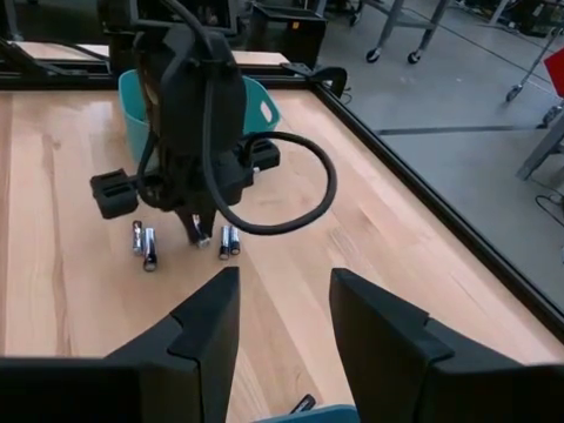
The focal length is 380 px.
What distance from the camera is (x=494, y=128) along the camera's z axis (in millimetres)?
3213

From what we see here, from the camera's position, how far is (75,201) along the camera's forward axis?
41.5 centimetres

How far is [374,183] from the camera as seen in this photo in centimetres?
59.5

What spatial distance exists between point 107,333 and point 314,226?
271 mm

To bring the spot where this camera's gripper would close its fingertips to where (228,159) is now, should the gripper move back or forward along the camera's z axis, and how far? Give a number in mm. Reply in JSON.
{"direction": "forward", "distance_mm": 198}

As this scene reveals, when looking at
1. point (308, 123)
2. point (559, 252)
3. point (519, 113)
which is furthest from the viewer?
point (519, 113)

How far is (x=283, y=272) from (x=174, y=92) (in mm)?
245

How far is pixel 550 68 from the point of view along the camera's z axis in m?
3.459

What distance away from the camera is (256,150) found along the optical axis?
0.373 m

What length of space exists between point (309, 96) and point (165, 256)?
1.658ft

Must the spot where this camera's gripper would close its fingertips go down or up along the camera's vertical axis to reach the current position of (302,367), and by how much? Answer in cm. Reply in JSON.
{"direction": "down", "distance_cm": 12.0}

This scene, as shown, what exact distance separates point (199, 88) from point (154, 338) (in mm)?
202

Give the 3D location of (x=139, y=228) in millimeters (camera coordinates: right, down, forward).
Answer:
(-155, 18, 400)

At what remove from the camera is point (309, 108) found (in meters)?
0.733

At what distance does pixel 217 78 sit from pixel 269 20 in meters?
2.347

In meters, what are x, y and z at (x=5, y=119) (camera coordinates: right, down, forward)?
(-0.377, -0.126, 0.487)

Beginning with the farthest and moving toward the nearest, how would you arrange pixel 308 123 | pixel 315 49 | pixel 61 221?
pixel 315 49, pixel 308 123, pixel 61 221

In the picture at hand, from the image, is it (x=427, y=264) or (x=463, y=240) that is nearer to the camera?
(x=427, y=264)

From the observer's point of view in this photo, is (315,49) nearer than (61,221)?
No

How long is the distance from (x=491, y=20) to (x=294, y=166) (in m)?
6.374

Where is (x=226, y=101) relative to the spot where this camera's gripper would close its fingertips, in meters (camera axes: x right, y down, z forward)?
(-0.039, -0.091, 0.137)

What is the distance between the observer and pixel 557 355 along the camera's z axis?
0.430 meters

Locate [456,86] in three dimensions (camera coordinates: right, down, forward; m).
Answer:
(1.667, -1.203, 3.786)

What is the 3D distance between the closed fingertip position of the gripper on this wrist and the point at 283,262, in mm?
321

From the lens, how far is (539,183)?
267.4 cm

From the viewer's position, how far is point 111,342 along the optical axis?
31.0 cm
